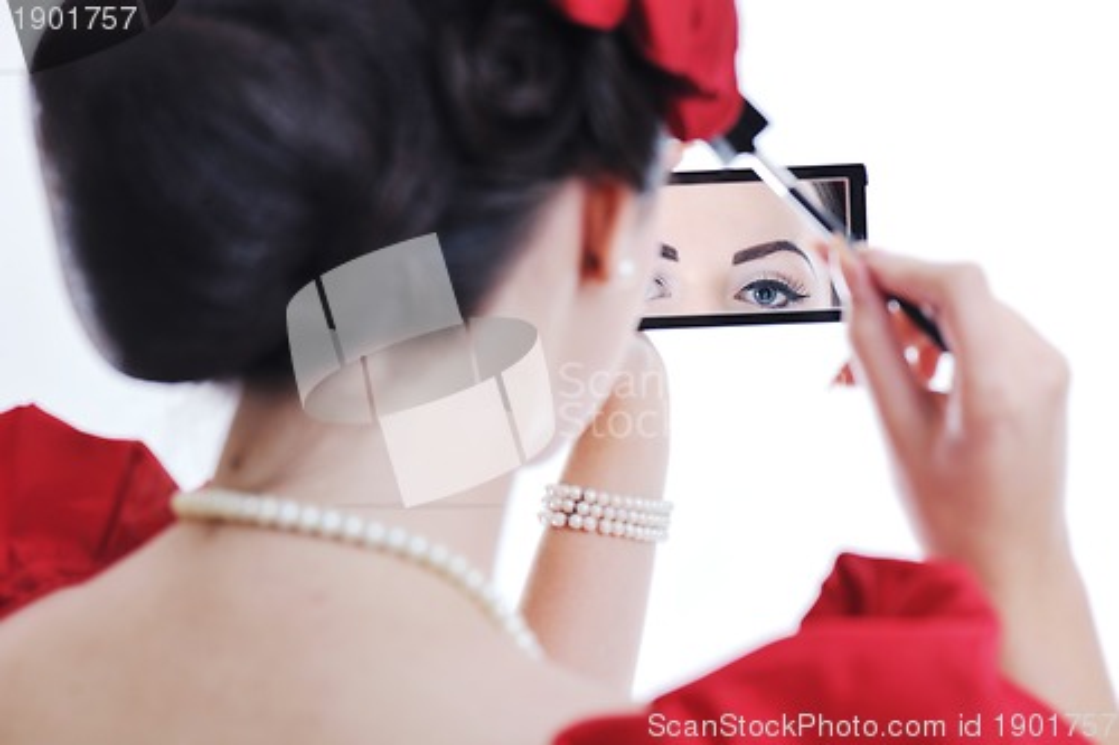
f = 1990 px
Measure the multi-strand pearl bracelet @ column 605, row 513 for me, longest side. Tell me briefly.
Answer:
2.4 inches or so.
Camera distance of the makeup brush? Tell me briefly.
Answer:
About 34.9 inches from the camera.
